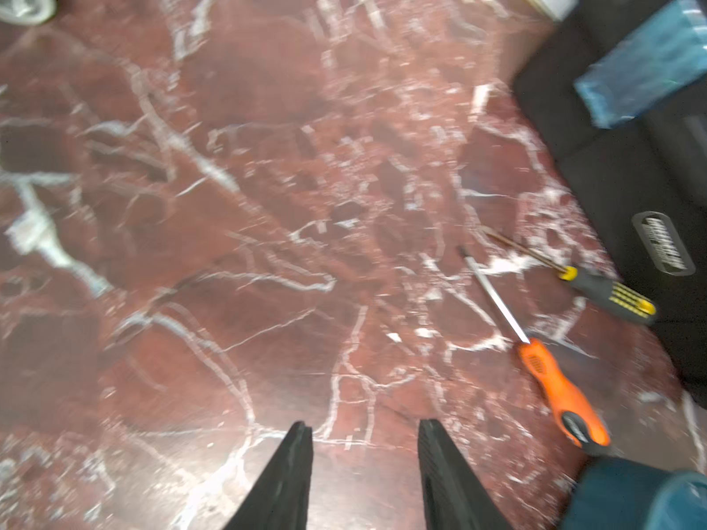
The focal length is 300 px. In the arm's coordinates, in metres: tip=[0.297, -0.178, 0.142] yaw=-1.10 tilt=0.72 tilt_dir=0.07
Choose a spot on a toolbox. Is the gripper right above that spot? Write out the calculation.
Toolbox: pixel (676, 183)
Spot straight below the gripper: (307, 370)
Offset right in the image ≈ 0.269 m
Offset up in the image ≈ 0.132 m
Image right, in the arm's axes = (cos(yaw), sin(yaw)) = (cos(-1.10), sin(-1.10)) = (0.454, -0.891)
Image up, in the arm's axes = (-sin(yaw), cos(yaw)) = (0.891, 0.454)
Move = offset right × image right + offset up × image up = 0.269 × (0.454, -0.891) + 0.132 × (0.891, 0.454) = (0.240, -0.180) m
Target = tip + move = (0.297, -0.178) + (0.240, -0.180) = (0.537, -0.358) m
Length of the move = √(0.240² + (-0.180)²) = 0.300 m
Lined up (within 0.02 m)? 0.300 ≥ 0.02, so no
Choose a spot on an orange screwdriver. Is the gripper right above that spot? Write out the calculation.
Orange screwdriver: pixel (556, 390)
Spot straight below the gripper: (307, 370)
Offset right in the image ≈ 0.204 m
Offset up in the image ≈ -0.021 m
Image right, in the arm's axes = (cos(yaw), sin(yaw)) = (cos(-1.10), sin(-1.10)) = (0.454, -0.891)
Image up, in the arm's axes = (-sin(yaw), cos(yaw)) = (0.891, 0.454)
Move = offset right × image right + offset up × image up = 0.204 × (0.454, -0.891) + (-0.021) × (0.891, 0.454) = (0.074, -0.191) m
Target = tip + move = (0.297, -0.178) + (0.074, -0.191) = (0.371, -0.369) m
Length of the move = √(0.074² + (-0.191)²) = 0.205 m
Lined up (within 0.02 m)? 0.205 ≥ 0.02, so no
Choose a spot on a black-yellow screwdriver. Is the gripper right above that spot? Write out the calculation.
Black-yellow screwdriver: pixel (611, 298)
Spot straight below the gripper: (307, 370)
Offset right in the image ≈ 0.279 m
Offset up in the image ≈ 0.053 m
Image right, in the arm's axes = (cos(yaw), sin(yaw)) = (cos(-1.10), sin(-1.10)) = (0.454, -0.891)
Image up, in the arm's axes = (-sin(yaw), cos(yaw)) = (0.891, 0.454)
Move = offset right × image right + offset up × image up = 0.279 × (0.454, -0.891) + 0.053 × (0.891, 0.454) = (0.174, -0.225) m
Target = tip + move = (0.297, -0.178) + (0.174, -0.225) = (0.471, -0.403) m
Length of the move = √(0.174² + (-0.225)²) = 0.284 m
Lined up (within 0.02 m)? 0.284 ≥ 0.02, so no
